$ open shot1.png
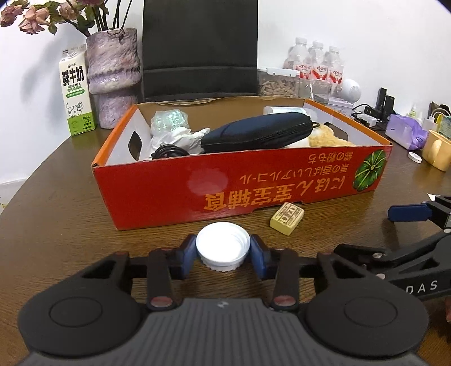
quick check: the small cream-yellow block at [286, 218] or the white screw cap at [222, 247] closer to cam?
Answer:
The white screw cap
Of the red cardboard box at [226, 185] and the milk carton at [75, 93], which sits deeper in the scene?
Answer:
The milk carton
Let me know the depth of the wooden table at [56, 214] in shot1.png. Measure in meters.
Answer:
Approximately 0.199 m
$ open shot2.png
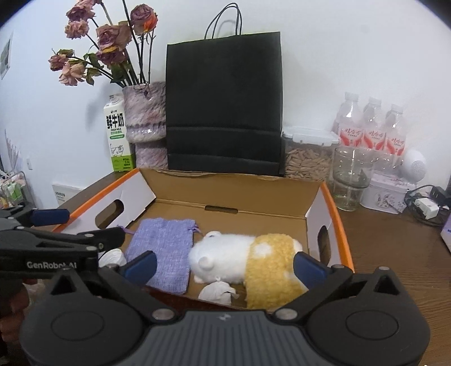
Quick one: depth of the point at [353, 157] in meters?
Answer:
Approximately 0.366 m
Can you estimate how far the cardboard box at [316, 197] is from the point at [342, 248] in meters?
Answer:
Approximately 0.147 m
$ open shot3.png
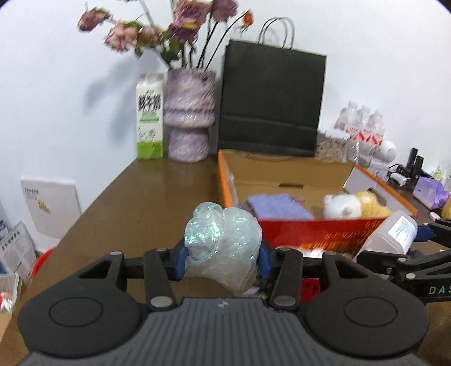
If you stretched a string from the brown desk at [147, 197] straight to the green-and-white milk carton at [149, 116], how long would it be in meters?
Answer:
Approximately 0.252 m
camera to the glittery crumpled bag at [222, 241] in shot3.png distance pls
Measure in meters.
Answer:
Approximately 0.126 m
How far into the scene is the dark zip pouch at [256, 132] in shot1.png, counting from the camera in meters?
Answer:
Approximately 0.162 m
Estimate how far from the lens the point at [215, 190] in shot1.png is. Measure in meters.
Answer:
Approximately 0.176 m
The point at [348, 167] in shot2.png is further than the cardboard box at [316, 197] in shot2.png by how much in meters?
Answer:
Approximately 0.056 m
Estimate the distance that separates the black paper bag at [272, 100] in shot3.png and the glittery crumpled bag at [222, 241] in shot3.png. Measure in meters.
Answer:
Approximately 0.453 m
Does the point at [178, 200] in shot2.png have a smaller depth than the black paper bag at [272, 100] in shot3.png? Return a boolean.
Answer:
True
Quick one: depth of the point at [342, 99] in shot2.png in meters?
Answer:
Approximately 0.396 m
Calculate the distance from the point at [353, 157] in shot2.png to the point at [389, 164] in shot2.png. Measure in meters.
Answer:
Approximately 0.122 m
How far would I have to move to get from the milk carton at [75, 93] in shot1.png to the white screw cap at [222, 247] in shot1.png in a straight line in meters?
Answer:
Approximately 0.516 m
